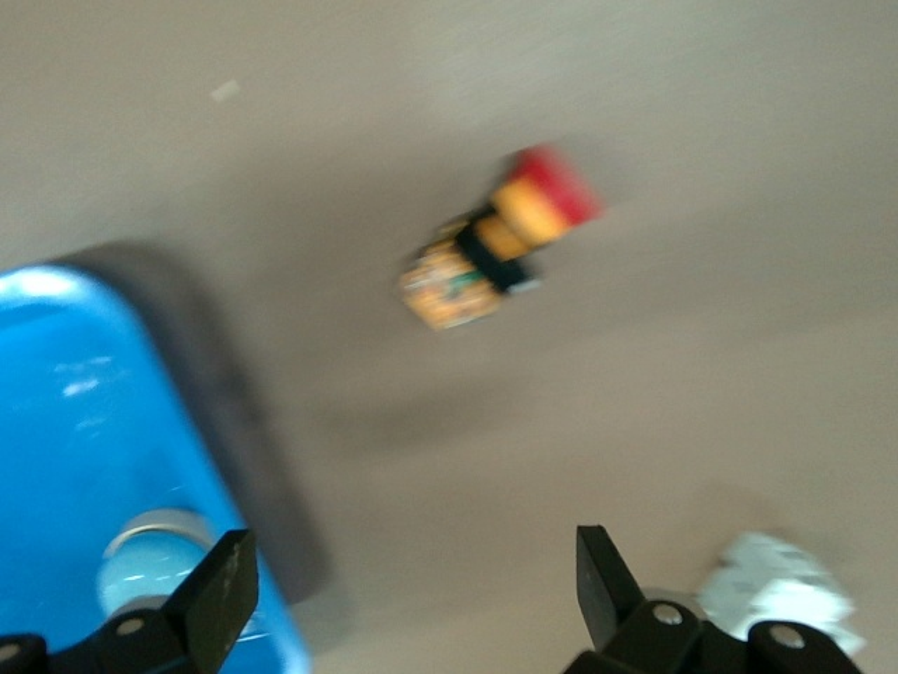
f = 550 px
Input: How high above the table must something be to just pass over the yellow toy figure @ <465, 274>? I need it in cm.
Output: 3.1 cm
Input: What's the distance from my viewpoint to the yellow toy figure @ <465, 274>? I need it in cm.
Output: 21.5 cm
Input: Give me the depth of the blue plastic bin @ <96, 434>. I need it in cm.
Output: 26.9 cm
